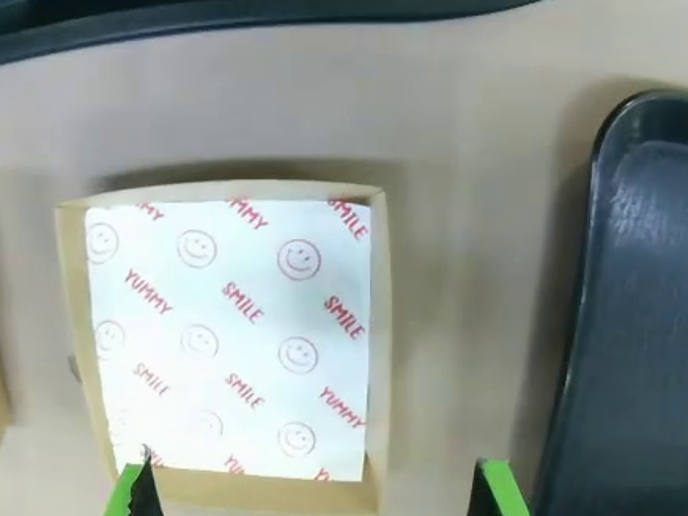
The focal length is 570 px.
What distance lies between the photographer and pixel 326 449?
25.6 cm

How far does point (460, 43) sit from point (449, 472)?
0.192m

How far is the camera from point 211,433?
26.1 centimetres

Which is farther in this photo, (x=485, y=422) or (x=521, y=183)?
(x=485, y=422)

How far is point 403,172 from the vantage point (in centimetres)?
22.4

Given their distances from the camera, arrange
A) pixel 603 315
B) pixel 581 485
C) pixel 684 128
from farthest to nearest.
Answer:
1. pixel 581 485
2. pixel 603 315
3. pixel 684 128

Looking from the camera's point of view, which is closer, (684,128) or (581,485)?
(684,128)

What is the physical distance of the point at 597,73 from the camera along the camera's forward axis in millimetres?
206

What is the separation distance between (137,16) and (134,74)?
25 millimetres

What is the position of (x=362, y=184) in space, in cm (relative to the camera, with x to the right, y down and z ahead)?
(0.7, -2.9, 22.2)

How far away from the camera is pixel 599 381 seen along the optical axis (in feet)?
0.765

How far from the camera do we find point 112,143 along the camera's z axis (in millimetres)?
231

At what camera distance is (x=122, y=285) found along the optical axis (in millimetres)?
241

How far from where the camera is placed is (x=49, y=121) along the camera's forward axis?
230 mm

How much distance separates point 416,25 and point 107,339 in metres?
0.187

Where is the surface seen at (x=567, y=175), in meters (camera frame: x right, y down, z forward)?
(0.090, -0.034, 0.217)

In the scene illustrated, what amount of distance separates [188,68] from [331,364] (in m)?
0.140

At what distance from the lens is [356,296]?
0.238 meters

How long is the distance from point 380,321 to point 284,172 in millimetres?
73

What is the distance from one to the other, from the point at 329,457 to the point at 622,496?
15.1 centimetres

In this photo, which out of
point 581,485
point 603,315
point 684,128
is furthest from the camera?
point 581,485

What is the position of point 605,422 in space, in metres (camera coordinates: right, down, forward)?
(0.122, 0.073, 0.238)

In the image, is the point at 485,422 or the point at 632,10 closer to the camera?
the point at 632,10
